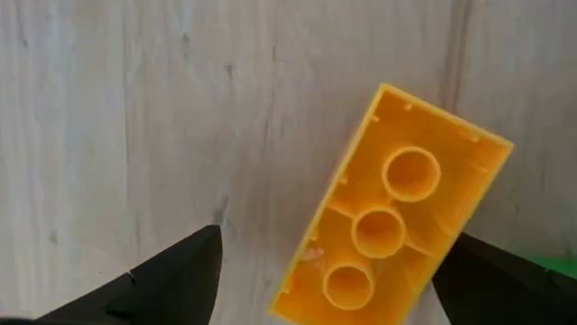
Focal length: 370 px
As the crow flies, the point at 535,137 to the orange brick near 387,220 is 0.05 m.
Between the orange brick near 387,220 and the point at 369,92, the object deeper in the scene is the point at 369,92.
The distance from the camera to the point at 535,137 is 0.10 m.
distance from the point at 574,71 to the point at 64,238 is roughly 0.16 m
